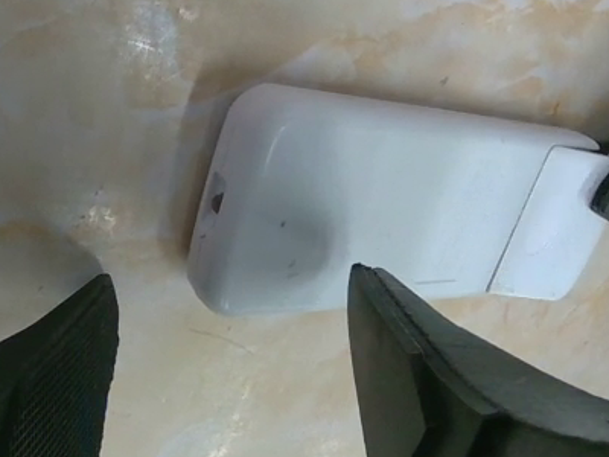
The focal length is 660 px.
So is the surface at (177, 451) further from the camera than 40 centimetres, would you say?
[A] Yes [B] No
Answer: [B] No
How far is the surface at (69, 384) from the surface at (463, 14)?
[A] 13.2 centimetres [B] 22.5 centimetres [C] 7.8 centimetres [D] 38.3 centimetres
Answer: [A] 13.2 centimetres
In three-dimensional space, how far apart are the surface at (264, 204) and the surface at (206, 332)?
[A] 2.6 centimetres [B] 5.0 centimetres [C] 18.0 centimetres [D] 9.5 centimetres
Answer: [B] 5.0 centimetres
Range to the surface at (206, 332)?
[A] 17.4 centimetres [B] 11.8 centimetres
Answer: [A] 17.4 centimetres
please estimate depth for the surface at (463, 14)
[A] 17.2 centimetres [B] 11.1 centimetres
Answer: [A] 17.2 centimetres
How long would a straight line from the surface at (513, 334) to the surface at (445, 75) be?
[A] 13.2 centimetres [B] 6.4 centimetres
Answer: [A] 13.2 centimetres
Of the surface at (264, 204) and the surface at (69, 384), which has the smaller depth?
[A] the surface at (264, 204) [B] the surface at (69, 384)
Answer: [B] the surface at (69, 384)
